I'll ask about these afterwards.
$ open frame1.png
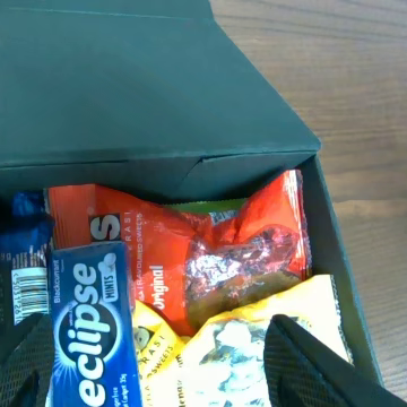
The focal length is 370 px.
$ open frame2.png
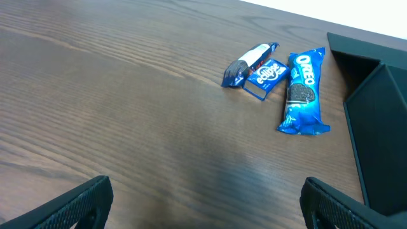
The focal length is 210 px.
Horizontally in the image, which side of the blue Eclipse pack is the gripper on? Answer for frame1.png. right
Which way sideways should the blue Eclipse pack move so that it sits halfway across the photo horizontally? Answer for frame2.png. left
